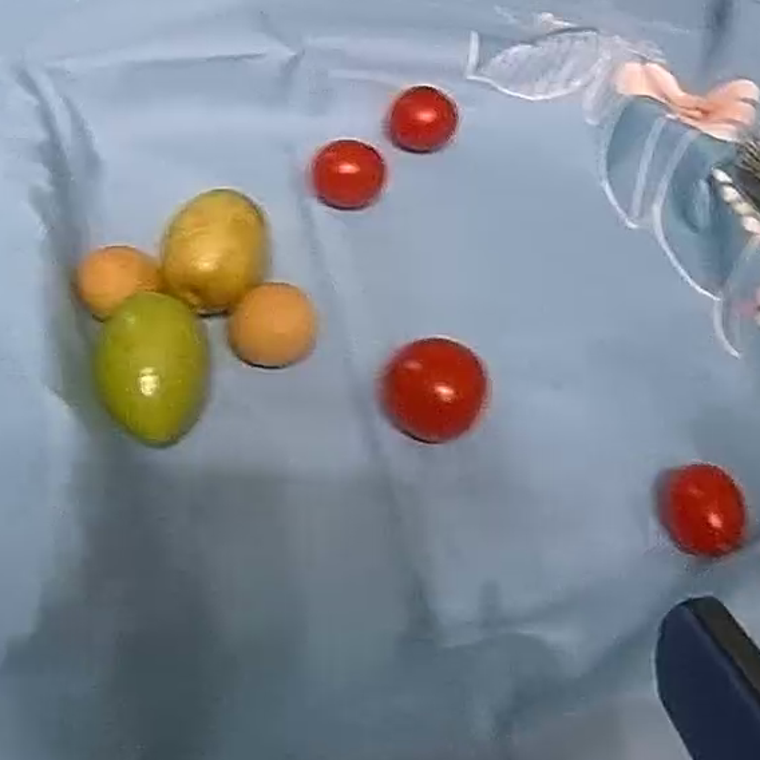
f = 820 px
Quick one: is the green mango at pixel <153, 347> under 1.3 centimetres wide? Return a boolean.

false

Depth of the green mango at pixel <153, 347> from the viewer? (Unit: centimeters) Leave out the unit.

22.3

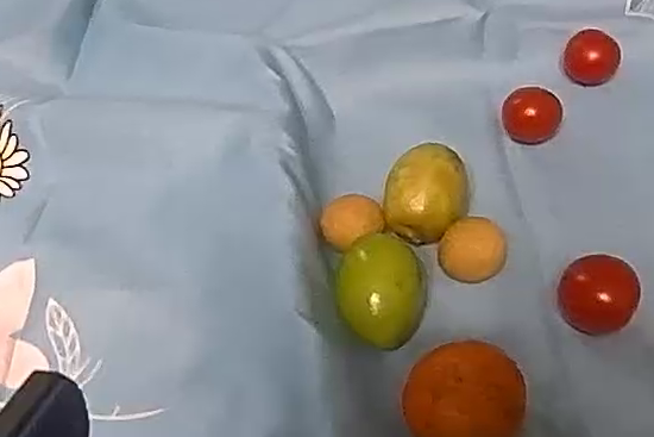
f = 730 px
Quick one: is the yellow-green oval fruit at pixel <427, 191> under 8.4 centimetres wide? Return a boolean.

true

Depth of the yellow-green oval fruit at pixel <427, 191> from the viewer? (Unit: centimeters) Leave out the unit.

29.5

